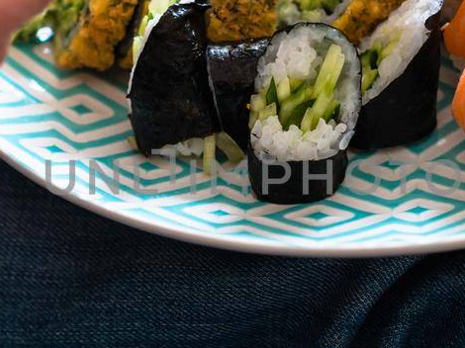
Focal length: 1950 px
| depth reading for the spot at (x=121, y=269) | 55.3 centimeters |
| range the spot at (x=302, y=42) to the cucumber maki roll at (x=303, y=114) | 2.4 centimeters |
| depth at the cucumber maki roll at (x=303, y=114) | 56.1 centimeters |
| the spot at (x=216, y=30) z distance from camera | 58.2 centimeters |
| the spot at (x=302, y=42) range from camera | 57.2 centimeters |
| the spot at (x=170, y=280) depth | 54.8 centimeters |
| distance the spot at (x=216, y=30) to the spot at (x=121, y=269) | 8.0 centimeters |
